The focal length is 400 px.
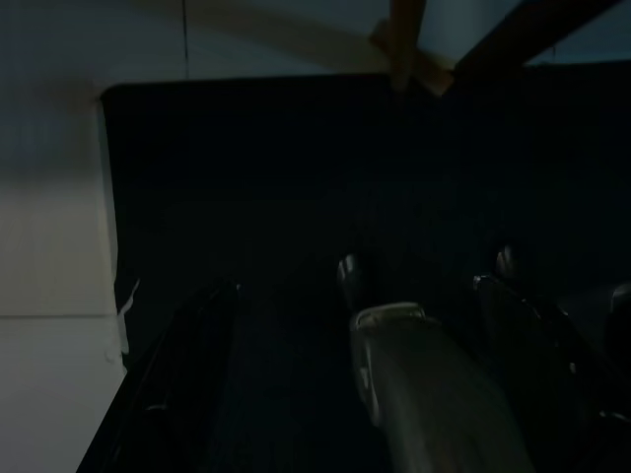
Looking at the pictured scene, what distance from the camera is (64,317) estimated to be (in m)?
0.646

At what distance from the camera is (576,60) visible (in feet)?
2.019

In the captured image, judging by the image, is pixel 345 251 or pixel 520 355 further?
pixel 345 251

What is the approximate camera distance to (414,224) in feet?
2.093

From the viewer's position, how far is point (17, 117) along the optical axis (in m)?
0.620

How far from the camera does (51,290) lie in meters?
0.641

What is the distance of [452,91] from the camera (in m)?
0.613

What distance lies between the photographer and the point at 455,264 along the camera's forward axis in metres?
0.645

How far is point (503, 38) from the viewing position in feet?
1.481

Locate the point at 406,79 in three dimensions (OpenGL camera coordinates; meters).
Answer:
(0.122, 0.225, -0.582)

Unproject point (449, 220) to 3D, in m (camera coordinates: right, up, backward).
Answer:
(0.202, 0.019, -0.638)

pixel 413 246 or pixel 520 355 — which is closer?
pixel 520 355

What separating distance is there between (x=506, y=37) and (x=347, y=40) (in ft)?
0.808

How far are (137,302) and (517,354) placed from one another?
665 mm

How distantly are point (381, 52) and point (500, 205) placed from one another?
30.6 cm

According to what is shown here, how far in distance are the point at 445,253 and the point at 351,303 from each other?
0.172 meters

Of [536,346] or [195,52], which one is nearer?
[536,346]

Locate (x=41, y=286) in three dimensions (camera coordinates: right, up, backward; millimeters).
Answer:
(-464, -90, -640)

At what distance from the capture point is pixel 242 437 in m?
0.670

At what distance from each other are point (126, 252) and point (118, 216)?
60mm

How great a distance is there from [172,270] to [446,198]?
45.8 cm
